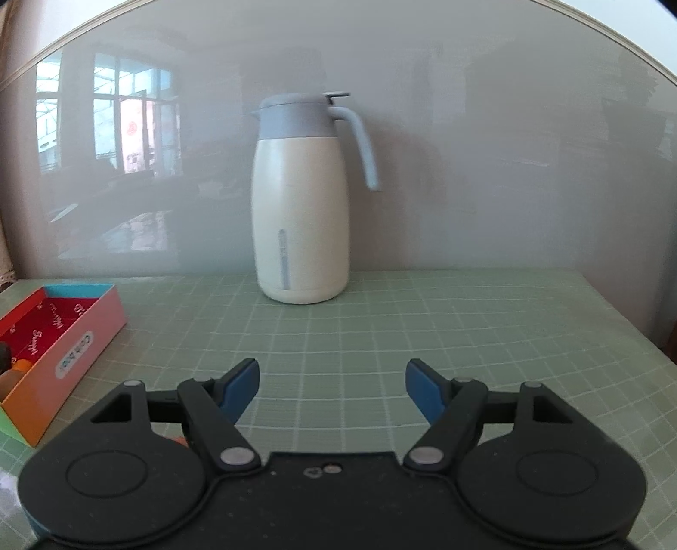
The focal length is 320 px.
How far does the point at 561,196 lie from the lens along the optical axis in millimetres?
482

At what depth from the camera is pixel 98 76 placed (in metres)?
0.398

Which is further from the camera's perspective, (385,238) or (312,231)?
(385,238)

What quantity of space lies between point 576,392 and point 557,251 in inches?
14.69

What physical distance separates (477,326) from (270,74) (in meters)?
0.468

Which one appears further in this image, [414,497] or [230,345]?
[230,345]

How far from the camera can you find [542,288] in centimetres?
45.5

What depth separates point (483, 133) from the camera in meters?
0.452

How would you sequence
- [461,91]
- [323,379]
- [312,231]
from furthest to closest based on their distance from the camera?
[461,91] → [312,231] → [323,379]

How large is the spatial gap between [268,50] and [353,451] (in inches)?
21.09

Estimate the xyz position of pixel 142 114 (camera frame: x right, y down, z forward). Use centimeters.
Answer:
(-34.2, -28.7, 43.7)

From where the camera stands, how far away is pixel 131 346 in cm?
32.4

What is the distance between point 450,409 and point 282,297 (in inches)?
13.95

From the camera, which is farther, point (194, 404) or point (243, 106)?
point (243, 106)

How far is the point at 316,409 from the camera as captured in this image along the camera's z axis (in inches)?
10.04

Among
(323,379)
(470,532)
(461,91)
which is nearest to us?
(470,532)

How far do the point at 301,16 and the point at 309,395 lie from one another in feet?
1.735

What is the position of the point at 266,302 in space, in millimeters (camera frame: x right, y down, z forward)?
(-98, 37, 428)

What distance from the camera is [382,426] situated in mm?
237

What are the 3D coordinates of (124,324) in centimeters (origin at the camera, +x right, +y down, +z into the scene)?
(-29.2, 6.4, 36.5)

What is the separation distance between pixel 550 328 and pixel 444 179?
279mm

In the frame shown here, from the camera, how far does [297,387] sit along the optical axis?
28.0 cm

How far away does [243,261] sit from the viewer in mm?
539
